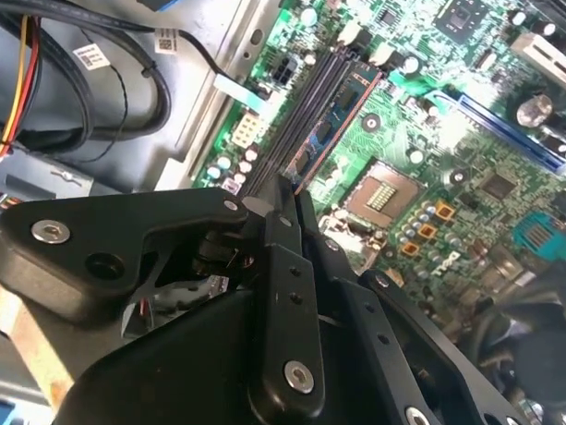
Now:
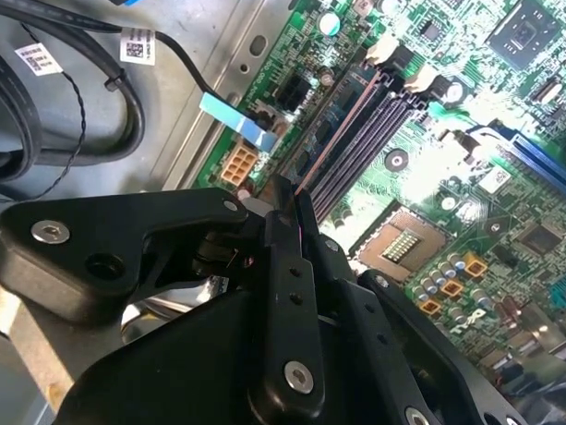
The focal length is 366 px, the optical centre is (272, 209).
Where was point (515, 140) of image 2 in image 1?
[464, 102]
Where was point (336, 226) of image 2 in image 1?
[326, 180]
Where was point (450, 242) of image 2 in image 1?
[421, 191]
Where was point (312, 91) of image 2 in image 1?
[300, 69]
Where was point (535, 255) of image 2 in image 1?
[496, 200]
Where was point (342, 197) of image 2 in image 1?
[329, 155]
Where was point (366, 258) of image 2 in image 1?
[353, 207]
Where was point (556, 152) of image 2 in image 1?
[501, 111]
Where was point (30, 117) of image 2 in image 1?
[89, 101]
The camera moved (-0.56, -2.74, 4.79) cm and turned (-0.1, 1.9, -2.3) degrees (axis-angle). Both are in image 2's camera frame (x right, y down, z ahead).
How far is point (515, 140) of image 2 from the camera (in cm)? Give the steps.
Same point in image 1: (464, 102)
Lens distortion: small
Without the rotation = (464, 102) rotated by (0.1, -1.9, 2.3) degrees = (453, 111)
Shift in x = 453 - 515 = -62 px
Pixels from centre = 453 - 272 = 181 px
Depth = (focal length × move right - pixels from centre × move ahead) / shift = (366 × (-0.56) - 181 × 4.79) / (-62) = (-204.96 - 866.99) / (-62) = -1071.95 / (-62) = 17.3 cm
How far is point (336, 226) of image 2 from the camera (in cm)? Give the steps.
Same point in image 1: (326, 180)
Lens distortion: small
Without the rotation = (326, 180) rotated by (0.1, -1.9, 2.3) degrees = (315, 181)
Shift in y = 181 - 226 = -45 px
Pixels from centre = 181 - 209 = -28 px
Depth = (focal length × move down - pixels from centre × move ahead) / shift = (366 × (-2.74) - (-28) × 4.79) / (-45) = (-1002.84 - (-134.12)) / (-45) = -868.72 / (-45) = 19.3 cm
